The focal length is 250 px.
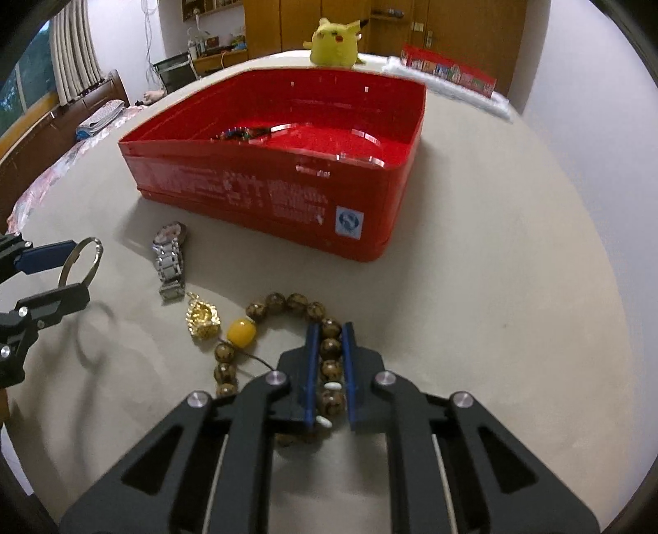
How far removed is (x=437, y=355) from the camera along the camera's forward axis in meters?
0.123

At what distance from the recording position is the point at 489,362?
11.9 centimetres

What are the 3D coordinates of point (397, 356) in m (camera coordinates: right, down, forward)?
(0.035, 0.045, 0.122)

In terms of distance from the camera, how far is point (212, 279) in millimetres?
147

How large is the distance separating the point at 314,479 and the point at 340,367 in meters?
0.058

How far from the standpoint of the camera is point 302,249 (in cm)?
16.1

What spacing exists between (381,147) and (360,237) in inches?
6.15

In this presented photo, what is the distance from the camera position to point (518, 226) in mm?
187

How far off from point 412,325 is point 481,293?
5.7 centimetres

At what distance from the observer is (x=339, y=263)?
155mm

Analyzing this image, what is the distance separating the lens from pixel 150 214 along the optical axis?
18.2 cm

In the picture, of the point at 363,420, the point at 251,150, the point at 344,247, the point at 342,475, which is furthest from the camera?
the point at 344,247

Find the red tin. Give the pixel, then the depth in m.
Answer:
(288, 206), 0.139 m

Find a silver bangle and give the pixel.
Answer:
[82,263]

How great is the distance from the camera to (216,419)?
6.2 cm

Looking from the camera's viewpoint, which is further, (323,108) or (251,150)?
(323,108)

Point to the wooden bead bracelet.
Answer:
[284,304]

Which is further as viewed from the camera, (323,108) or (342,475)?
(323,108)

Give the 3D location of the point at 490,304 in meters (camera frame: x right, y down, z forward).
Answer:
(0.105, 0.022, 0.140)

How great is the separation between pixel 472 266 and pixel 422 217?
0.053 meters
